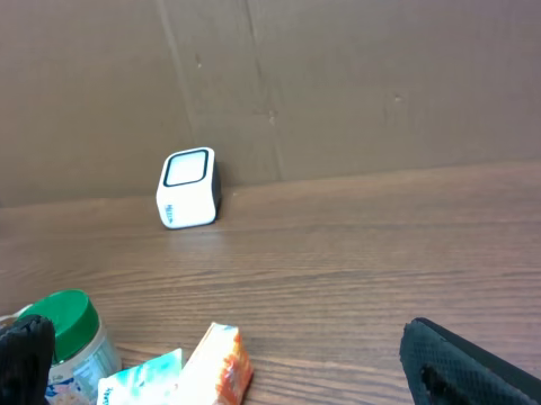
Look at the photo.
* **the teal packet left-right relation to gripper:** left
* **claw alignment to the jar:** 4 in left, then 6 in down
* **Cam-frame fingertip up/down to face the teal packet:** down
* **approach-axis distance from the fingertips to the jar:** 5 in
